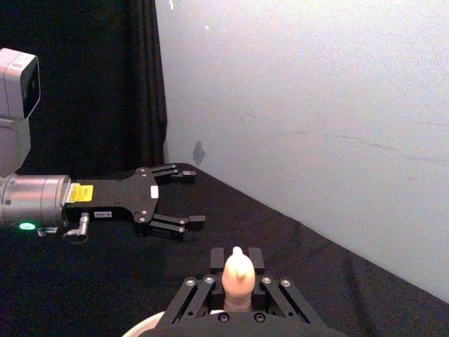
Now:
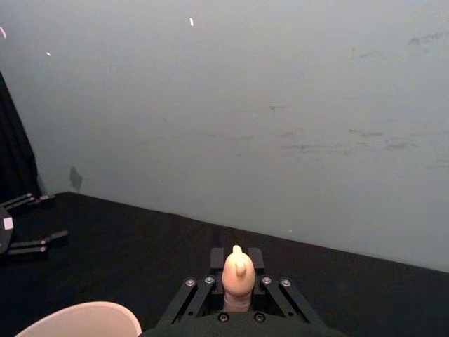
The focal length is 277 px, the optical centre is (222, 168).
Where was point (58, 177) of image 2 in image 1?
[182, 147]
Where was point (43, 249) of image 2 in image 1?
[181, 230]
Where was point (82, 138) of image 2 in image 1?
[216, 116]
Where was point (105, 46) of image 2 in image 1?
[269, 23]
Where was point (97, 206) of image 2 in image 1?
[214, 187]
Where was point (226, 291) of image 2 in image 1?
moved
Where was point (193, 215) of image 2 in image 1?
[318, 228]
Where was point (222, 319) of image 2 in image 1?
on the gripper
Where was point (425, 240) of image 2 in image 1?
out of view
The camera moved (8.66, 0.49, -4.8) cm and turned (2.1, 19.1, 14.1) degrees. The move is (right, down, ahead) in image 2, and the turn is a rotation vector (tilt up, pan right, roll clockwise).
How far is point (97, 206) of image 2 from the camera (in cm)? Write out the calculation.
In image 1: (214, 187)
Lens distortion: small
With the camera's turn undone = (214, 187) rotated by (-2.1, -19.1, -14.1) degrees = (125, 212)
Shift in x = 125 - 97 = 28 px
Pixels from centre = 125 - 222 = -97 px
Depth = (focal length * move right - pixels from centre * move ahead) / shift = (277 * 8.66 - (-97) * (-4.8)) / 28 = (2398.82 - 465.6) / 28 = 1933.22 / 28 = 69.0 cm
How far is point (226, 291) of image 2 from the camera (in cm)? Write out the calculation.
In image 1: it moved, so can't triangulate
Estimated depth: about 13.3 cm
